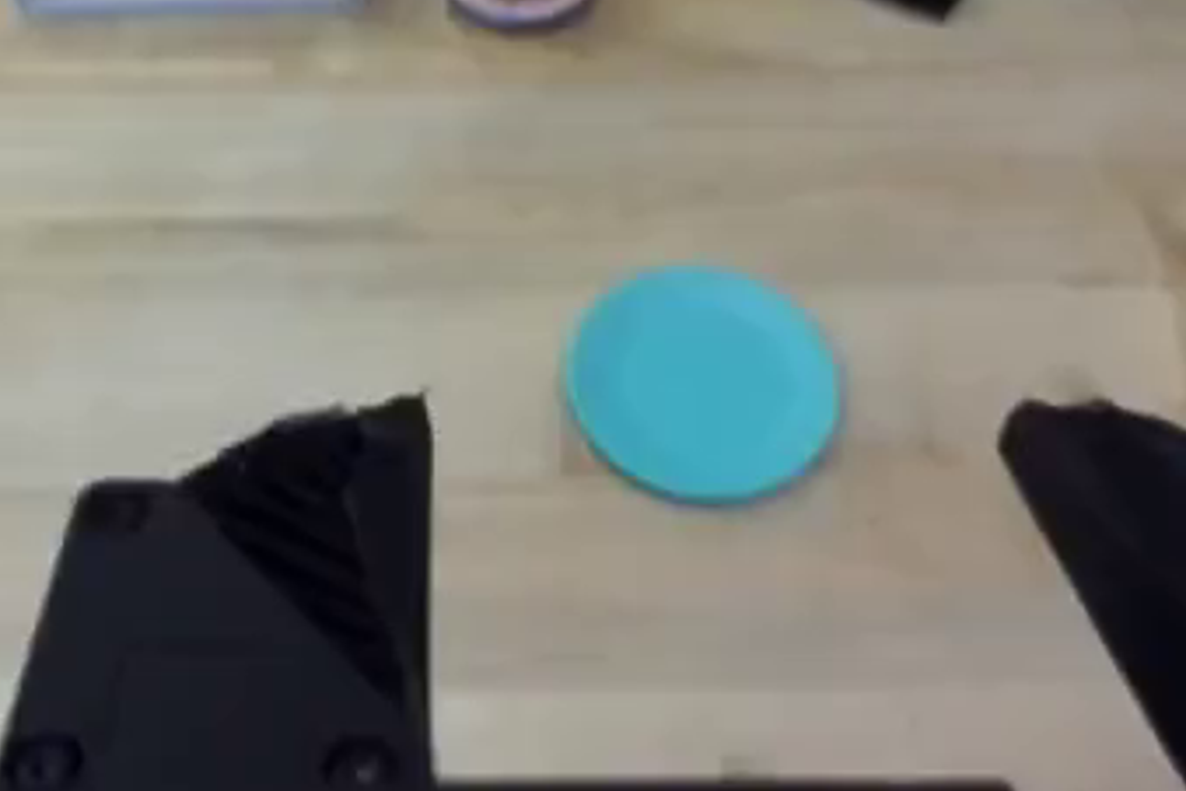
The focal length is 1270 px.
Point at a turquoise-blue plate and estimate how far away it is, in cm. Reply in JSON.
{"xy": [701, 369], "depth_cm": 55.1}
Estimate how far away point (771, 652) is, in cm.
49.3
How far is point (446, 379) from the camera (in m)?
0.555
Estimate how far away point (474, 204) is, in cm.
60.4
